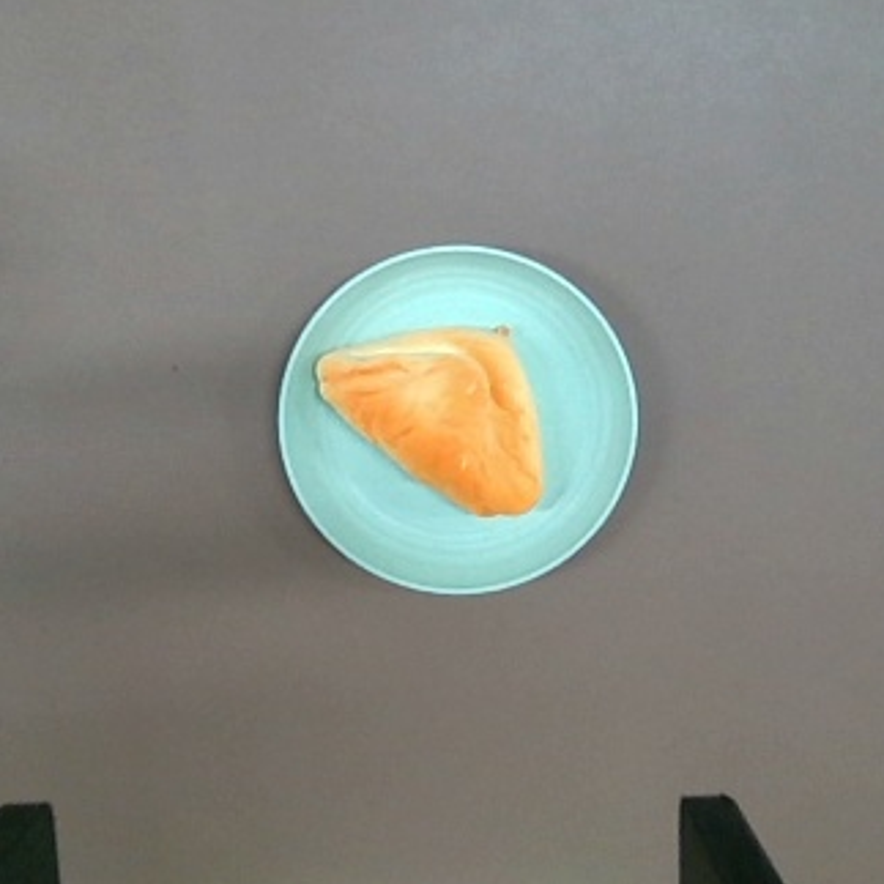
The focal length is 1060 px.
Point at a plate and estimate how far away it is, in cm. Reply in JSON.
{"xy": [392, 524], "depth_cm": 61.6}
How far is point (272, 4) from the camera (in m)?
0.562
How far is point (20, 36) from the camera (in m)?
0.568
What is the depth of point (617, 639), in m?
0.641
